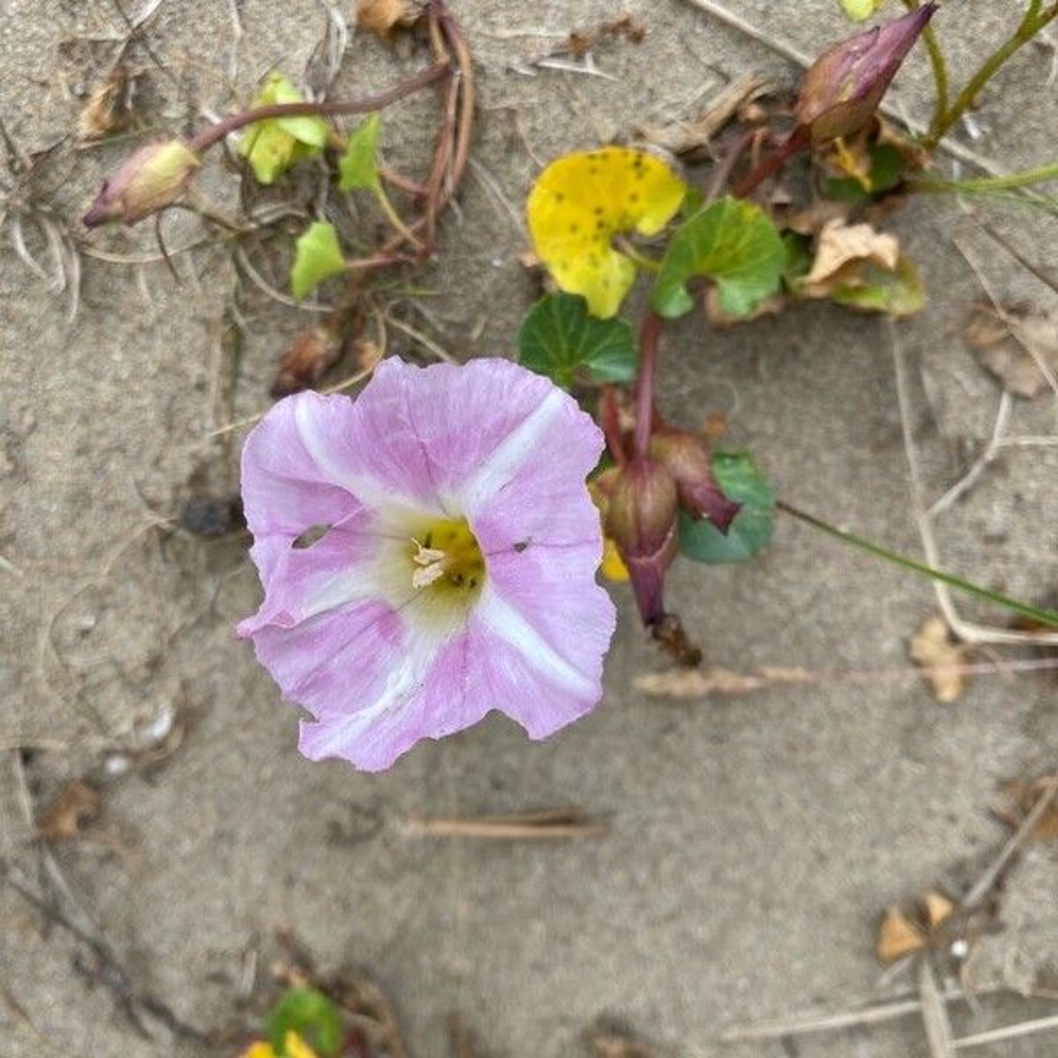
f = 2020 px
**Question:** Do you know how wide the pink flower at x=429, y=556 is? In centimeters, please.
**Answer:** about 4.6 cm

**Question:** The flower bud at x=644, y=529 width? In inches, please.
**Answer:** about 0.3 in

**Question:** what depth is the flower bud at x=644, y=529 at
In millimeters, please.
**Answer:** about 246 mm

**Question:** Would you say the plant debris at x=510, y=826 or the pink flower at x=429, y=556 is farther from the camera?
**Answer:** the plant debris

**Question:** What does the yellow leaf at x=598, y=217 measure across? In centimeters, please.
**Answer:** about 2.1 cm

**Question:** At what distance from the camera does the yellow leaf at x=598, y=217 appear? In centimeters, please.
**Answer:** about 26.6 cm

